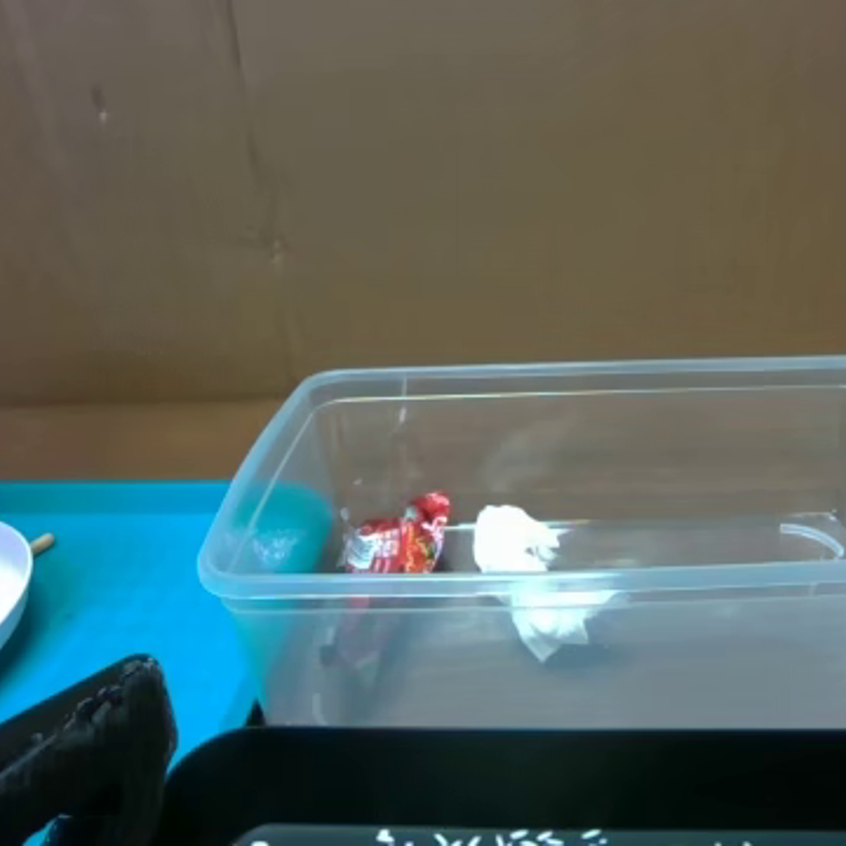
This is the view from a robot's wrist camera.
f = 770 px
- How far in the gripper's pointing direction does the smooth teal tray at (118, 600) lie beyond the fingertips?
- 247 mm
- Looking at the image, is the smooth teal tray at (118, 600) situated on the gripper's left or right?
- left
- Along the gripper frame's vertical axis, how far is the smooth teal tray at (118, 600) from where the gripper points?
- 179 mm down
